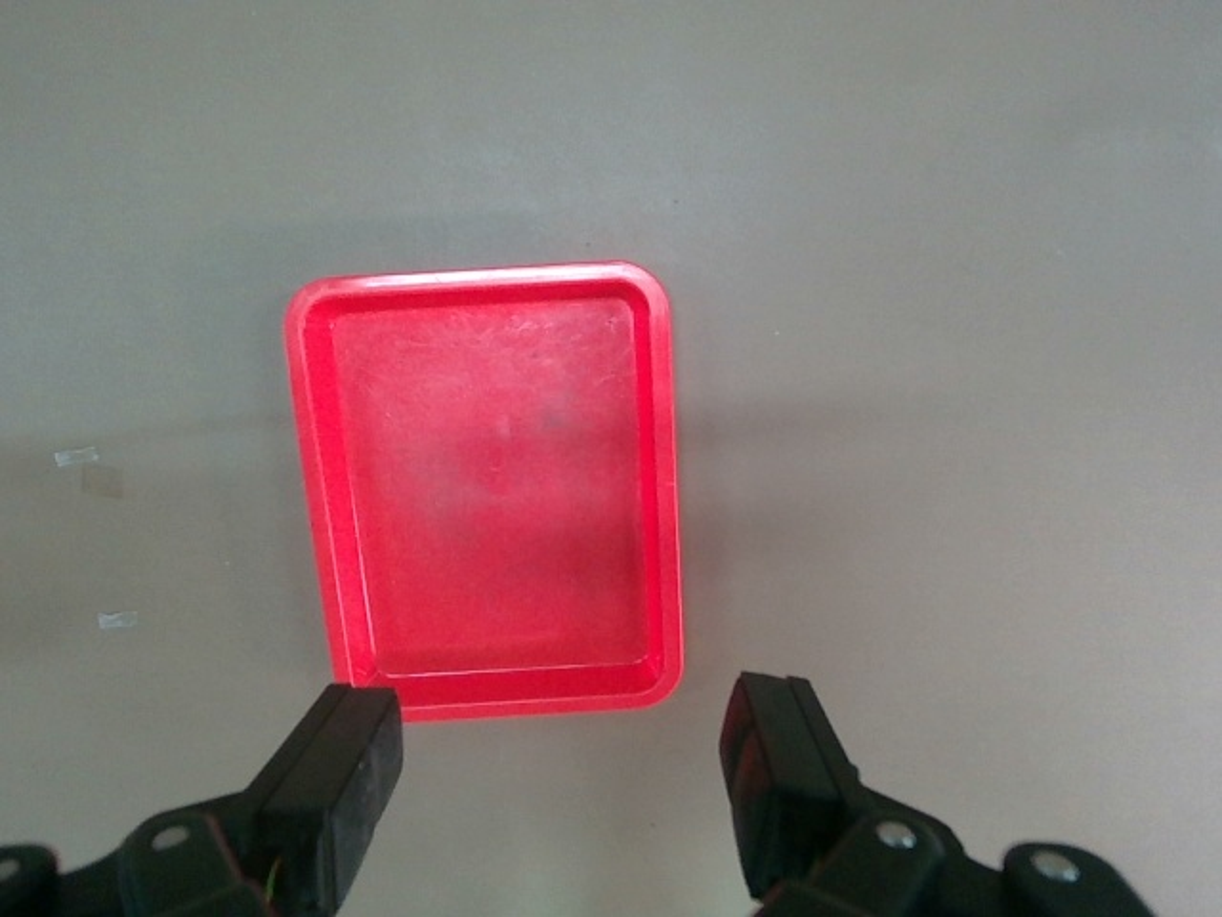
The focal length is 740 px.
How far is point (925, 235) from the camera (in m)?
0.527
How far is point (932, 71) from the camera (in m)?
0.504
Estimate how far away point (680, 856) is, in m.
0.634
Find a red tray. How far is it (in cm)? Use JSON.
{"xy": [485, 411], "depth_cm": 54.7}
